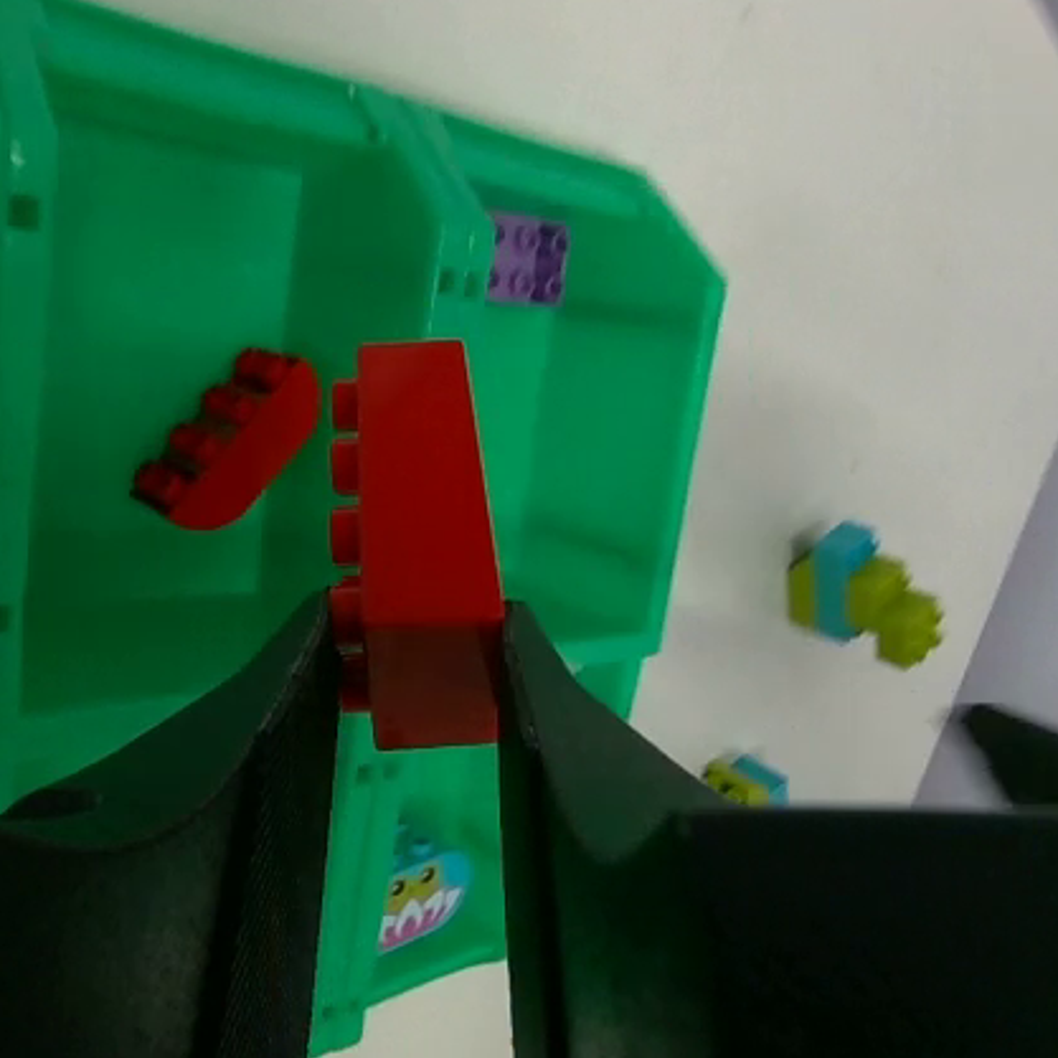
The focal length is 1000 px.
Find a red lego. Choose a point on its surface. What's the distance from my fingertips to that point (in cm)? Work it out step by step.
Where the fingertips would meet: at (421, 614), depth ≈ 14.9 cm
Red lego: at (417, 617), depth ≈ 13.6 cm
Forward = object depth − fingertip depth = 13.6 − 14.9 = -1.3 cm
Right of the fingertips ≈ 0.0 cm
Down from the fingertips ≈ -0.1 cm
Total distance = √(forward² + right² + down²) = √((-1.3)² + 0.0² + (-0.1)²) = 1.3 cm
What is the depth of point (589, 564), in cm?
39.1
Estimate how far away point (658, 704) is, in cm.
53.8
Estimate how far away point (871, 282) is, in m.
0.554
